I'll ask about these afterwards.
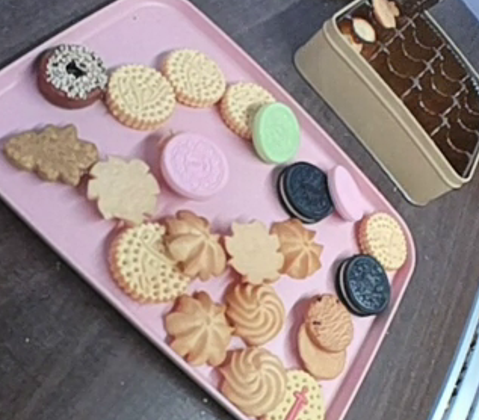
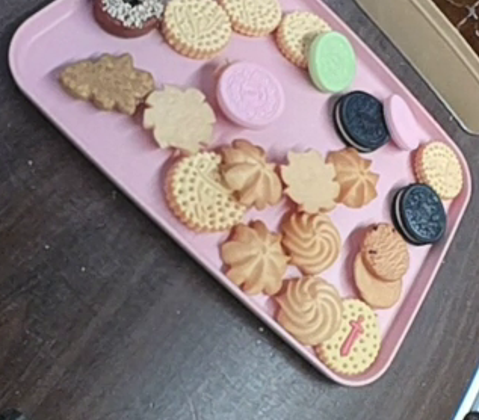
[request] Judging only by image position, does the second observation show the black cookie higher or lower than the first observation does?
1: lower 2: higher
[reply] 2
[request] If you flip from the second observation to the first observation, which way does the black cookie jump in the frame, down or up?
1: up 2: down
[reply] 2
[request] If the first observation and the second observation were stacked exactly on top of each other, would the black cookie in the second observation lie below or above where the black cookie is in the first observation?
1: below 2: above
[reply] 2
